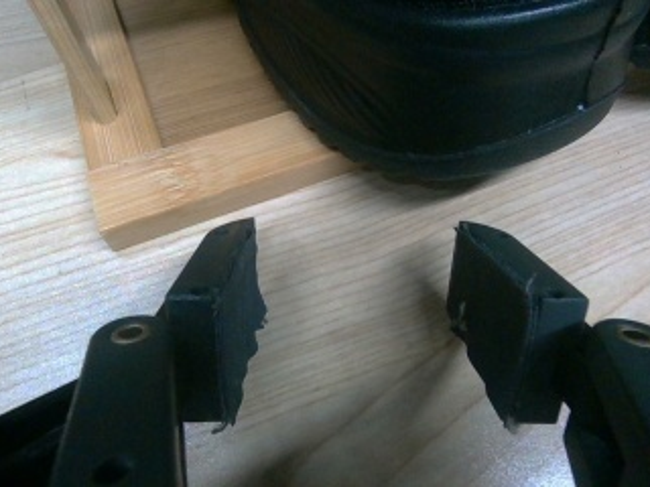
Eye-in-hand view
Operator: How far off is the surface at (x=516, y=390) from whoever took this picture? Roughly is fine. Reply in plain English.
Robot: That's 3 inches.
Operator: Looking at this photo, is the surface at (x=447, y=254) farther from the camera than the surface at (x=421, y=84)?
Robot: yes
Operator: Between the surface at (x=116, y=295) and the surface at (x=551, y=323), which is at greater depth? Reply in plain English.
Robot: The surface at (x=116, y=295).
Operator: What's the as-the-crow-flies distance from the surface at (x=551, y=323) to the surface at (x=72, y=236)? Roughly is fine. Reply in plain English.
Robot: Estimated: 4 inches.
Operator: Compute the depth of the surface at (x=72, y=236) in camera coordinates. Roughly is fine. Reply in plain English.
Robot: It's 5 inches away.
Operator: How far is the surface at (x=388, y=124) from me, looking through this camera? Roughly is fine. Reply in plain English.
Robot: About 4 inches.
